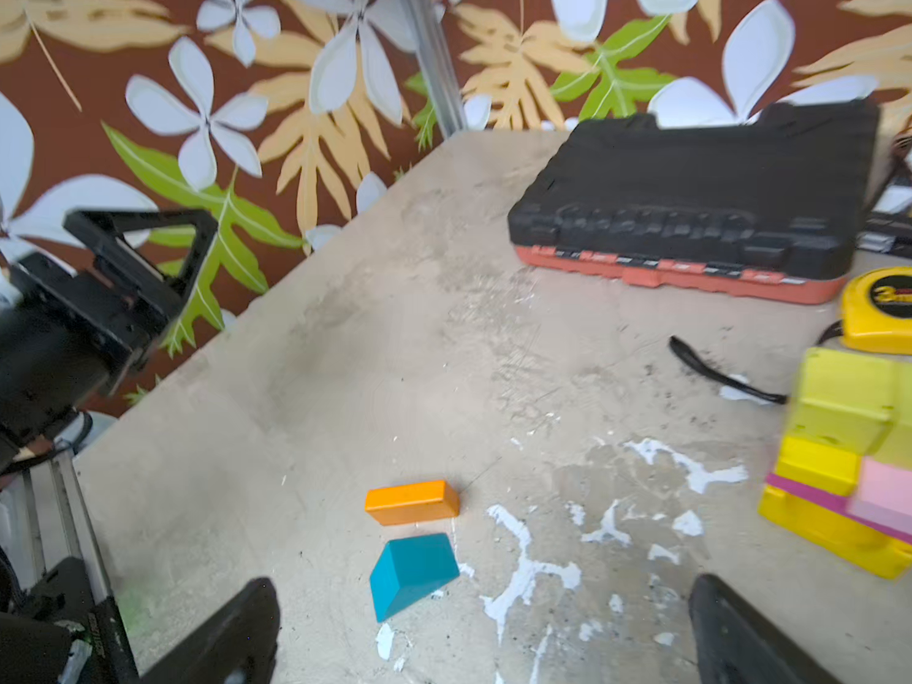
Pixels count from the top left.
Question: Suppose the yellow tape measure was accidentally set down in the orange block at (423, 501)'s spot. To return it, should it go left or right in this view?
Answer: right

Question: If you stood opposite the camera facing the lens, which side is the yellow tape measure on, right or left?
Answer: left

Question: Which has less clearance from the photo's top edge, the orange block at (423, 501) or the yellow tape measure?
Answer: the yellow tape measure

